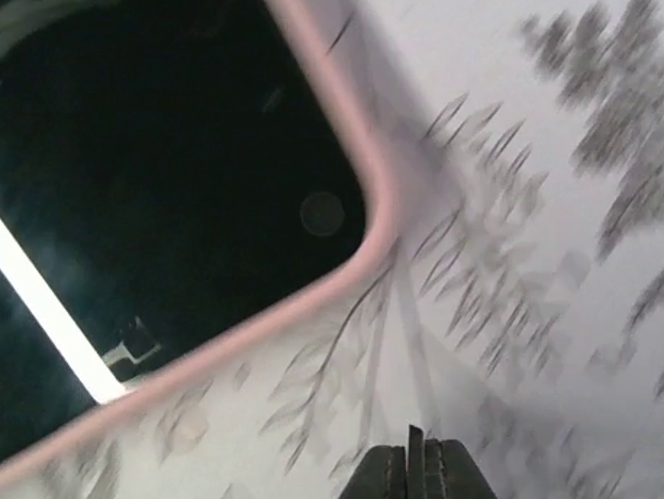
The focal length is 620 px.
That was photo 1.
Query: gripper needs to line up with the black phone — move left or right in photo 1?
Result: left
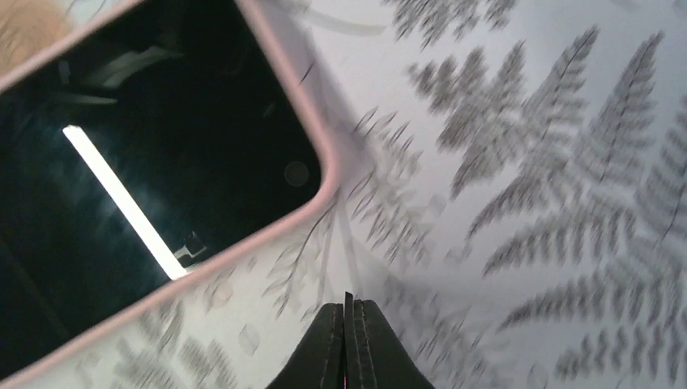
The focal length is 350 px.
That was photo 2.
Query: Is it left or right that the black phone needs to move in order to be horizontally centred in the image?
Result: right
